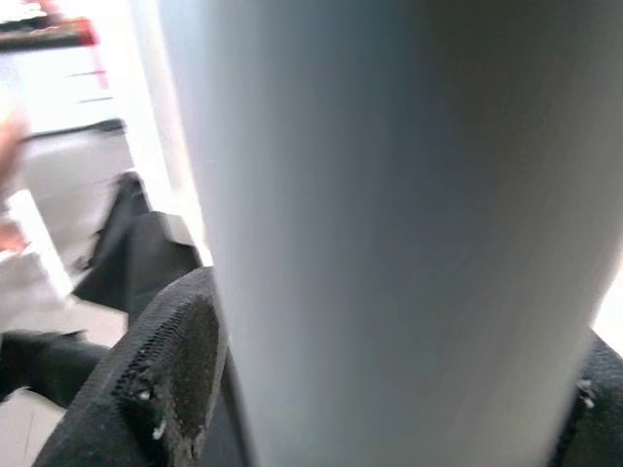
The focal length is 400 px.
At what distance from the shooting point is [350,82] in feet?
0.126

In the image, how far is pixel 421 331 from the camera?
4.8 cm

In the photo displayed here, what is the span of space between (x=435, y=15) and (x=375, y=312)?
0.032 meters

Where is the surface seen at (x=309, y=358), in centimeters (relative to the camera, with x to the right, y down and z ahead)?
(-0.1, 1.8, 5.6)

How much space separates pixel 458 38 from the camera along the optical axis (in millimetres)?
35

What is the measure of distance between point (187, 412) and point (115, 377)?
0.014m

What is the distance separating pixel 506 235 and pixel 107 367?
0.061 m

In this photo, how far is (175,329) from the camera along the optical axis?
0.068 metres

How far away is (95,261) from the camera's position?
0.452 metres

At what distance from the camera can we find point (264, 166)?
47mm

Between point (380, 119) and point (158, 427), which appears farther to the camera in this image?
point (158, 427)

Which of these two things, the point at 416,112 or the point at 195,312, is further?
the point at 195,312

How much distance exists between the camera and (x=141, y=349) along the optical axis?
2.52 inches

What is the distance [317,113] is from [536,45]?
21mm

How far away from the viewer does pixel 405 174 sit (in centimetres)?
4.0

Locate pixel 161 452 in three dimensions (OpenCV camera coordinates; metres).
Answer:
(-0.024, 0.035, 0.061)

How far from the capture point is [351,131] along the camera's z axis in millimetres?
40

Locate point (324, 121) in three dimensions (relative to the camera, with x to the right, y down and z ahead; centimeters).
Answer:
(0.1, -1.1, 4.1)

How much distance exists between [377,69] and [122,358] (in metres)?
0.058

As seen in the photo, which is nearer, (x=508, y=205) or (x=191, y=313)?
(x=508, y=205)
